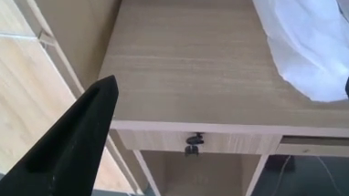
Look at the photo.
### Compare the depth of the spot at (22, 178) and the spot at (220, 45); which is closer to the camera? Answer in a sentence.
That would be the spot at (22, 178).

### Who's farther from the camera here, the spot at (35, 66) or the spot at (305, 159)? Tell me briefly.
Probably the spot at (305, 159).

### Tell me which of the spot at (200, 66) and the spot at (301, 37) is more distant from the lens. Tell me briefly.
The spot at (200, 66), by depth.

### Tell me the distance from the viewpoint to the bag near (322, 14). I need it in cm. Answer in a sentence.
The camera is 44.5 centimeters from the bag near (322, 14).

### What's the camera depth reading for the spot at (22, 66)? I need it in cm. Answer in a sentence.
Its depth is about 49.3 centimeters.

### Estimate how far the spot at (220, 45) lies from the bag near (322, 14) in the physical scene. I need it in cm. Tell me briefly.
Close to 17.9 centimeters.

